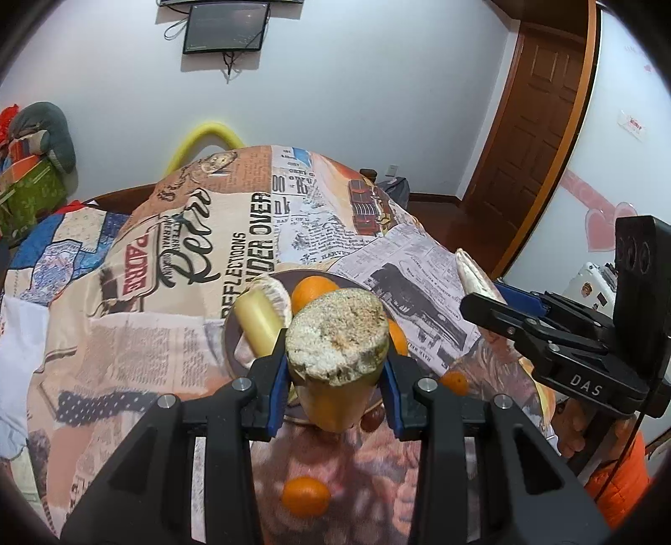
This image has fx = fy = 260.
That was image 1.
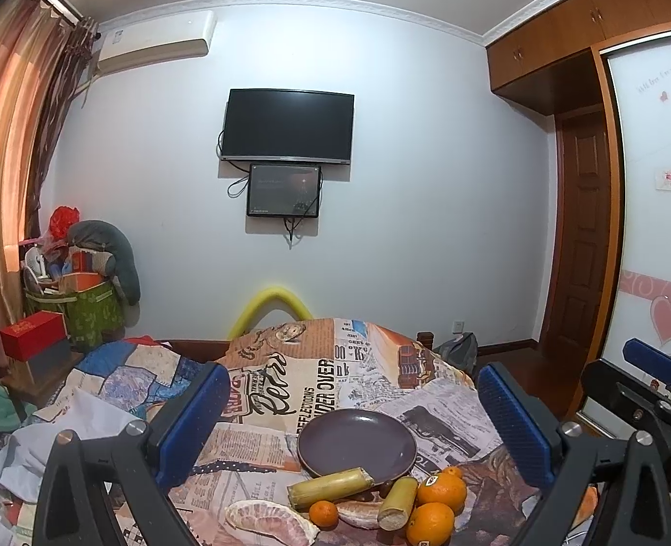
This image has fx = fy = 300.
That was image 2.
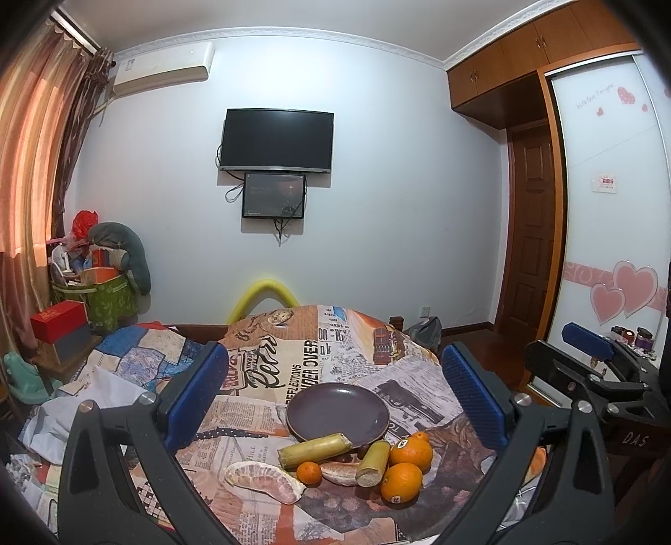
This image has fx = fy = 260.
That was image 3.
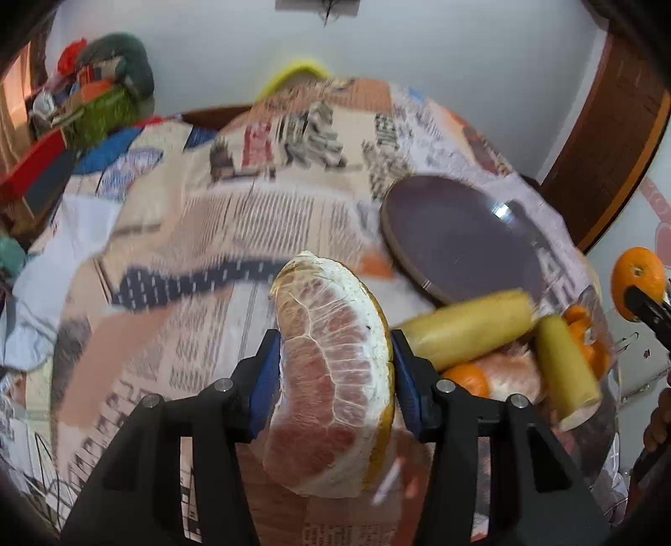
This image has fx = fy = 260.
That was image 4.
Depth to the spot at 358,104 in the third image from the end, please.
Approximately 63.9 inches
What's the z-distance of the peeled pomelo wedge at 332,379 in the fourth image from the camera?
Approximately 3.7 inches
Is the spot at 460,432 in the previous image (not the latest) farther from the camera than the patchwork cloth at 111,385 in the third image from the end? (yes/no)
No
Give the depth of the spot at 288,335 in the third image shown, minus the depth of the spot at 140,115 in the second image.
-23.0 inches
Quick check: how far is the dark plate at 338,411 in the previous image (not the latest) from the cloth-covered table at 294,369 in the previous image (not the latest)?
Approximately 9.0 inches
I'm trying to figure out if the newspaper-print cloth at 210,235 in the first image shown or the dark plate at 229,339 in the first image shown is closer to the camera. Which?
The dark plate
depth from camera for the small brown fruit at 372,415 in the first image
Approximately 8.1 inches
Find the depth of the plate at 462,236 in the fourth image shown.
Approximately 9.8 inches
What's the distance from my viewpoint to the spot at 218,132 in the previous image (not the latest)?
Approximately 56.6 inches
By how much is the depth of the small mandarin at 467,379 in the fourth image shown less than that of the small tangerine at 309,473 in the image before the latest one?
6.0 inches
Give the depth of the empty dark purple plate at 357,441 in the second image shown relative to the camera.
Approximately 18.0 inches
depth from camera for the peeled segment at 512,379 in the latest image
Approximately 5.5 inches
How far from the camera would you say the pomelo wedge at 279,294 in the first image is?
Approximately 11.2 inches
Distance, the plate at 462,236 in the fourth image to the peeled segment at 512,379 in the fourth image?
Approximately 6.2 inches
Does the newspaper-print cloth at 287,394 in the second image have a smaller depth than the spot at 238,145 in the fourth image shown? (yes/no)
No
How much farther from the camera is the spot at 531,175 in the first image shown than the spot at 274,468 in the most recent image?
54.1 inches
